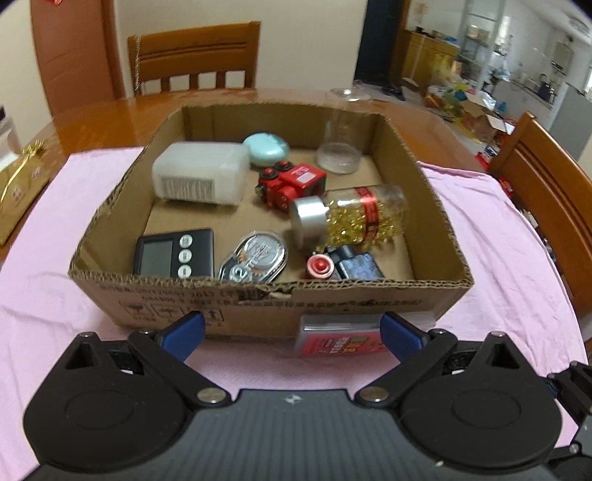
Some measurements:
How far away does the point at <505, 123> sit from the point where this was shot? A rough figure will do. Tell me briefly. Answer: That's 218cm.
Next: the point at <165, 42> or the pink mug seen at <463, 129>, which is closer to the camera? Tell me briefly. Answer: No pink mug in view, so I can't say.
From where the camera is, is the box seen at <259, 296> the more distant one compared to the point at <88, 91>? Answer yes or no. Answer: no
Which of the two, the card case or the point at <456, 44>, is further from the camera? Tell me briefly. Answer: The point at <456, 44>, I'd say.
